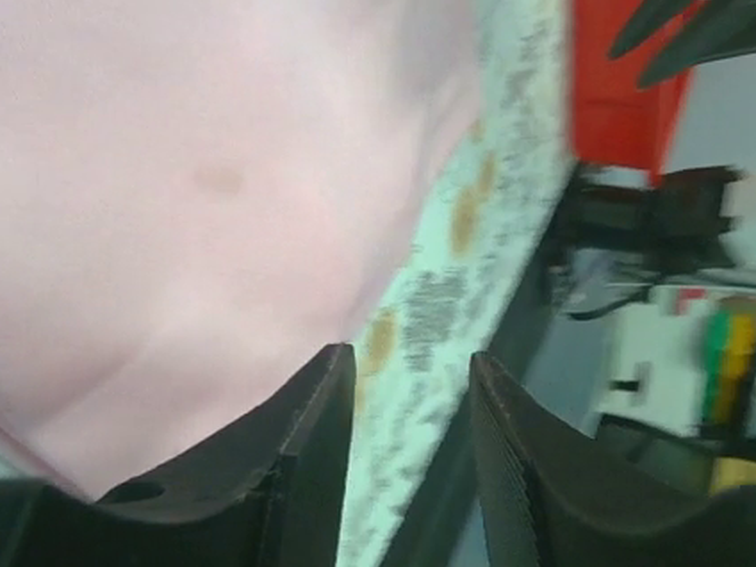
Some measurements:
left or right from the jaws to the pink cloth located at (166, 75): left
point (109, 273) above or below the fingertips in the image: above
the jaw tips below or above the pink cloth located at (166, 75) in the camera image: below
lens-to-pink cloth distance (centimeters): 17.6
